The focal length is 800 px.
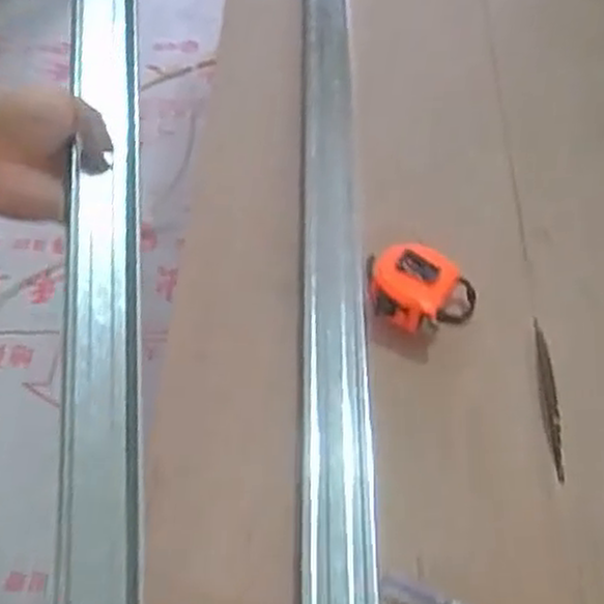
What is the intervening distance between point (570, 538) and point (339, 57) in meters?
0.524

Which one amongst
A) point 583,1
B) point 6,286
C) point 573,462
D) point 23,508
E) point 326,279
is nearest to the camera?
point 573,462

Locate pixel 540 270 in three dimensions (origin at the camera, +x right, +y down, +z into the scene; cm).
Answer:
(20.7, -2.7, 68.9)

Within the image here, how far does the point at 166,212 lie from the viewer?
1797 millimetres

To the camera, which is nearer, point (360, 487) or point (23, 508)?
point (360, 487)

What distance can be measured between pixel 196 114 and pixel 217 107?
5.4 cm

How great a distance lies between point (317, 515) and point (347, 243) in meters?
0.228

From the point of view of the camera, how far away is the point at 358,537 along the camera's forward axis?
0.544 meters

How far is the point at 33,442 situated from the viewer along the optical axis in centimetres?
144.0

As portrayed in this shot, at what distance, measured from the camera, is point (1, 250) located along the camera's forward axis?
5.559 ft

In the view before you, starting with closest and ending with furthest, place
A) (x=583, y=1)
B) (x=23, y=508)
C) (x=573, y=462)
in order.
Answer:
(x=573, y=462) → (x=583, y=1) → (x=23, y=508)

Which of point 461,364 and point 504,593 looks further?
point 461,364

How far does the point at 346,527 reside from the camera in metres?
0.547

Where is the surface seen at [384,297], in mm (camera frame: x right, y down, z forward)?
(65, -4, 628)

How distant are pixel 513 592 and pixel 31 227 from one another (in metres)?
1.399

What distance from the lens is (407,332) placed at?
2.066 feet

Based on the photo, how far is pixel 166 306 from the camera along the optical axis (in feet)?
5.247

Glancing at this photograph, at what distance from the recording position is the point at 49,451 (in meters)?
1.432

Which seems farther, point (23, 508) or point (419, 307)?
point (23, 508)

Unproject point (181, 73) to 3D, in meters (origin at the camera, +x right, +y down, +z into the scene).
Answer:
(-0.305, -0.584, 2.016)

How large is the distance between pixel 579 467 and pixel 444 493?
99mm

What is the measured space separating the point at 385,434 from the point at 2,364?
1.113 meters

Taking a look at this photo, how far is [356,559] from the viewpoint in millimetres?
535
